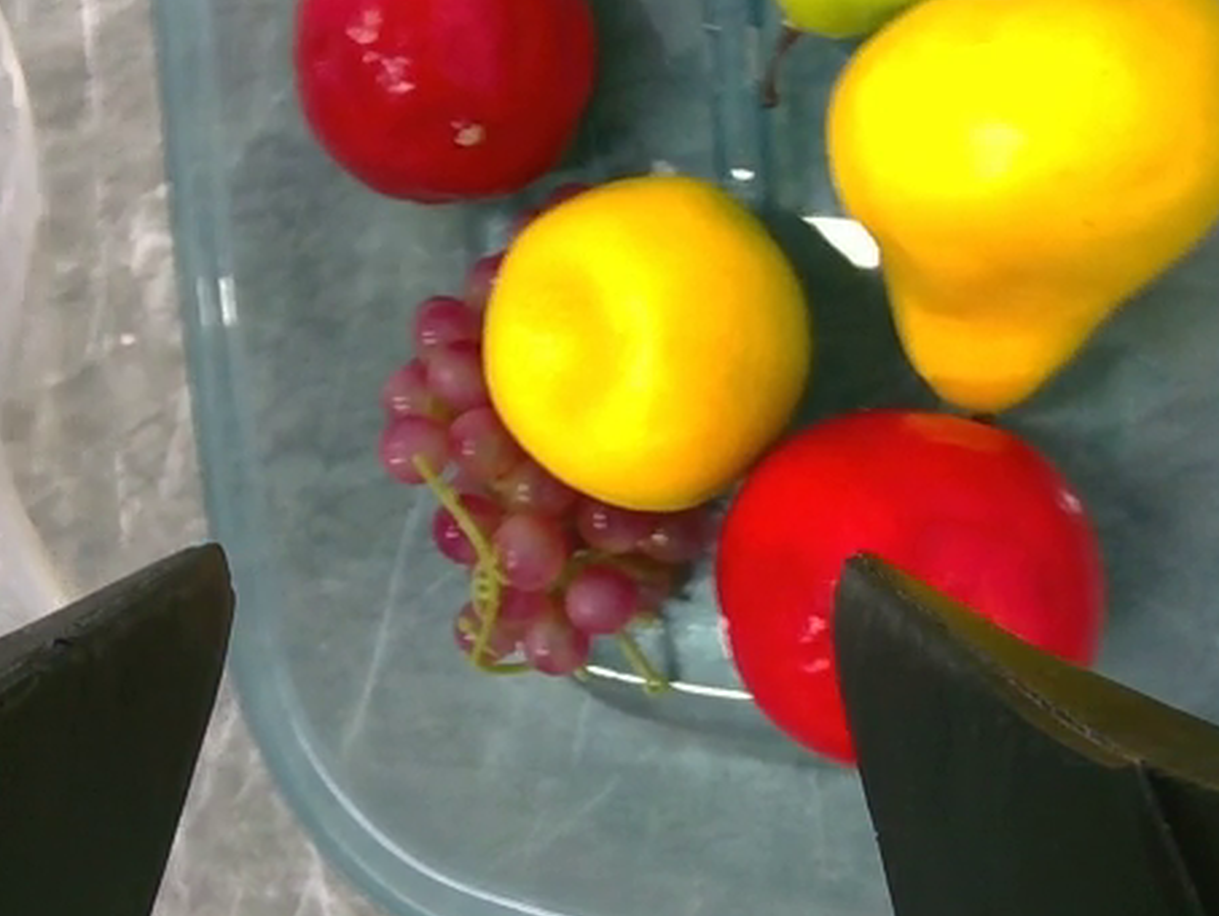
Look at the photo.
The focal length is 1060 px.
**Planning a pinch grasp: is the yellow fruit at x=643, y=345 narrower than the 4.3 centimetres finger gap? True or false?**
False.

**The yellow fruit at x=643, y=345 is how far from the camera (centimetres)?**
21.7 centimetres.

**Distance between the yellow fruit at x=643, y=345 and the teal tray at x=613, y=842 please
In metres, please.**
0.168 metres.

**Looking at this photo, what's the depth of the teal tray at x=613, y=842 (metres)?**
0.312 metres.

